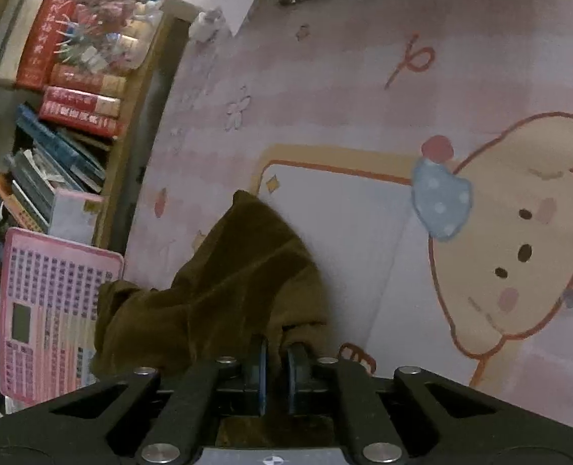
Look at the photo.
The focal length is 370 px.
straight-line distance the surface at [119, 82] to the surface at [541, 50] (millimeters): 647
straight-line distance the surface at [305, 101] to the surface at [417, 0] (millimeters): 104
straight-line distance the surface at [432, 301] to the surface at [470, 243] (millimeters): 30
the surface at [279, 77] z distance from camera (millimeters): 280
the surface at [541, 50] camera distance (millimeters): 122
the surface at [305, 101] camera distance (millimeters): 249
